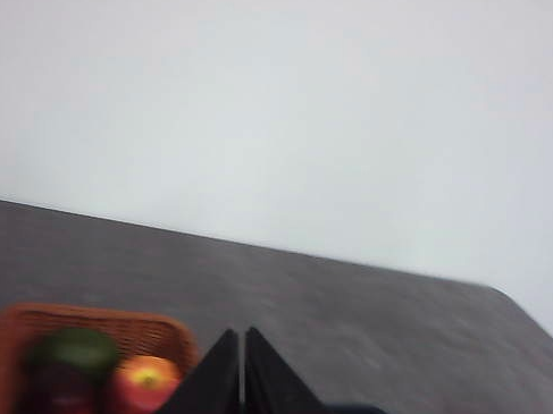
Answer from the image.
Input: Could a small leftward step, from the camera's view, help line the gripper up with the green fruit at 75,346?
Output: yes
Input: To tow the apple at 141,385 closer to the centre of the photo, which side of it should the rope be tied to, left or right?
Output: right
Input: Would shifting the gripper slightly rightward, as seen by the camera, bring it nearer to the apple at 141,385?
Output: no
